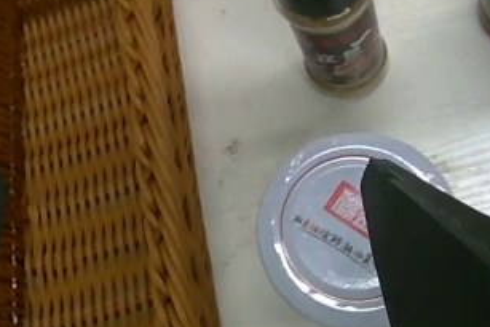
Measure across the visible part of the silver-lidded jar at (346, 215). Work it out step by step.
Physical size: about 6.1 cm
Edge pixels: (305, 316), (380, 136)
Apparent size = sqrt((380 - 305)^2 + (316 - 136)^2) = 195 px
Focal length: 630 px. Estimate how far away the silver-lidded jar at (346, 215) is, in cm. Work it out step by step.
Depth = focal length * physical size / apparent size = 630 * 6.1 / 195 = 19.7 cm
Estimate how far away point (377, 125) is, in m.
0.296
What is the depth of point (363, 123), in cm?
29.9
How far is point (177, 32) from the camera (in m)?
0.355
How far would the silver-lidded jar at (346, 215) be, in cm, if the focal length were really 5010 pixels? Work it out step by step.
Depth = focal length * physical size / apparent size = 5010 * 6.1 / 195 = 156.7 cm
